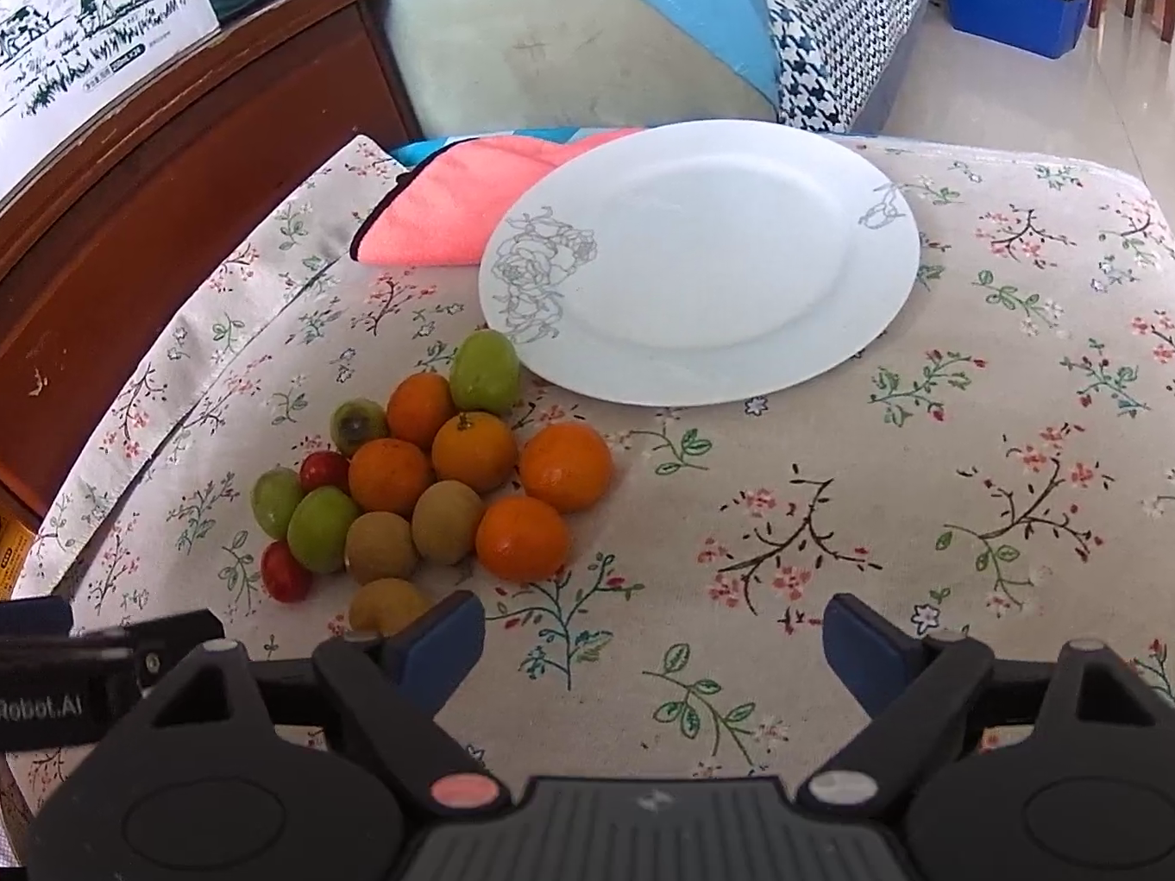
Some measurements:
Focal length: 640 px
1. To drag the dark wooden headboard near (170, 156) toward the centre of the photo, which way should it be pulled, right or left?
Right
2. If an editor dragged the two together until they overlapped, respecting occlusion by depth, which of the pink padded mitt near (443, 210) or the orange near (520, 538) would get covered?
The pink padded mitt
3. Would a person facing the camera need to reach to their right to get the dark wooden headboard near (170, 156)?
Yes
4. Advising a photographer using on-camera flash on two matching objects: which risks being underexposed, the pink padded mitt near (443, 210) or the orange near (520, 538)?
The pink padded mitt
